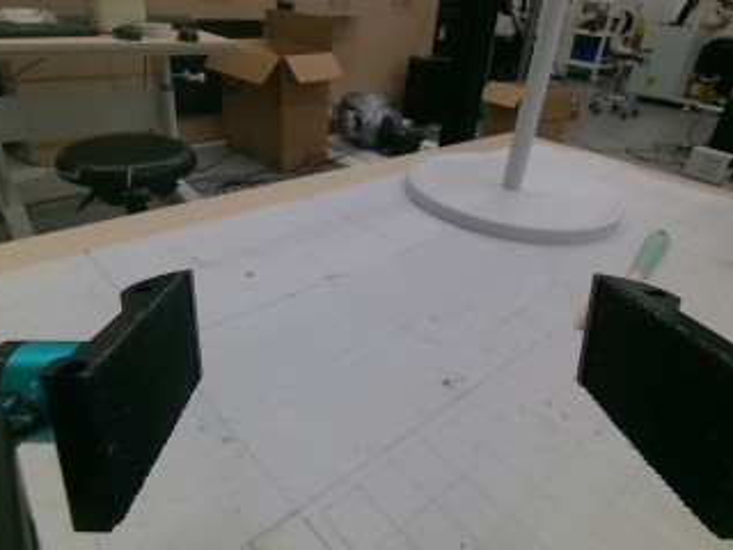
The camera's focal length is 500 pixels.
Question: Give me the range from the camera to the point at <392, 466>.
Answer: 0.216 m.

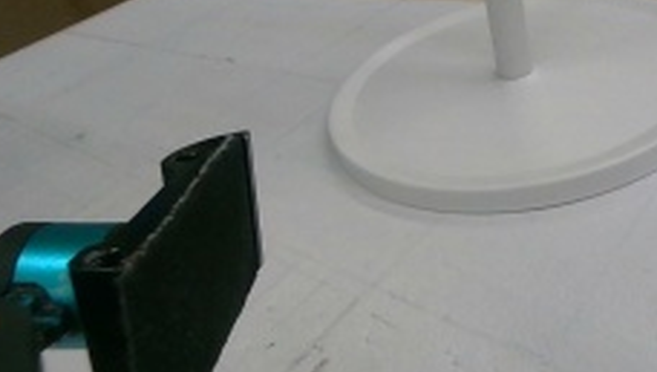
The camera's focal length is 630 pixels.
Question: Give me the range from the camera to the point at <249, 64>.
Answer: 0.476 m.

